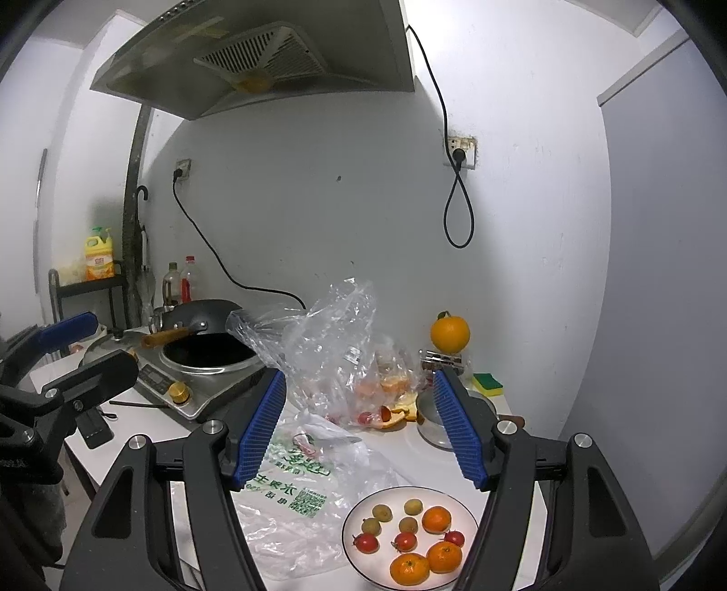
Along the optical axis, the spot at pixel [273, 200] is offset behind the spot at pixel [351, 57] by 26.8 centimetres.
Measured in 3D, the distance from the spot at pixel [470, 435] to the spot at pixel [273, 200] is 84.9 centimetres.
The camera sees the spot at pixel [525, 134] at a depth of 58.8 centimetres.
